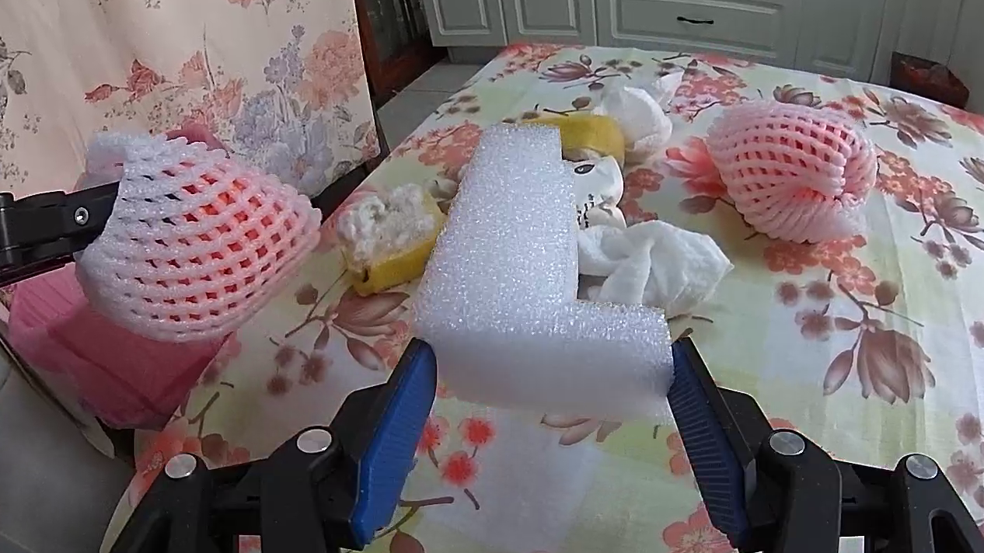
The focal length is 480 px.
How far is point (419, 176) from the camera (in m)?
0.346
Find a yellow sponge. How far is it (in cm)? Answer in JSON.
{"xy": [587, 137], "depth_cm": 26.6}
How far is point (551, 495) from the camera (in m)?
0.175
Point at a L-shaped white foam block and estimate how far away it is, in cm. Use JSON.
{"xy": [510, 333], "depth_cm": 10.7}
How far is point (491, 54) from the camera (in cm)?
192.9
